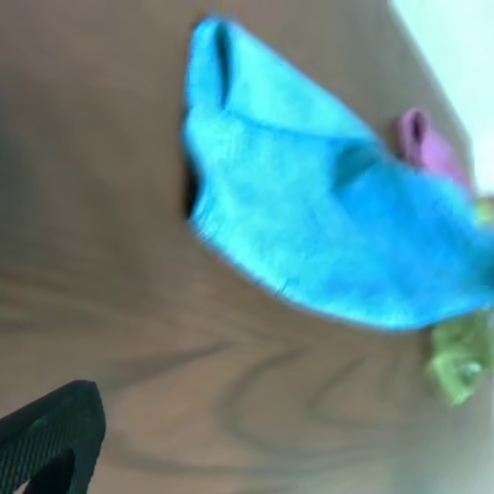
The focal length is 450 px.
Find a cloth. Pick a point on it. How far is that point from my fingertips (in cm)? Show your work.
Where the fingertips would meet: at (297, 405), depth ≈ 9.5 cm
Cloth: at (351, 232), depth ≈ 37.0 cm
Forward = object depth - fingertip depth = 37.0 - 9.5 = 27.5 cm
Right of the fingertips ≈ 4.2 cm
Down from the fingertips ≈ -4.6 cm
Total distance = √(forward² + right² + down²) = √(27.5² + 4.2² + (-4.6)²) = 28.2 cm
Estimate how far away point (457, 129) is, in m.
0.951
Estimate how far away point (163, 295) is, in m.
0.243
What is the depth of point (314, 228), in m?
0.355
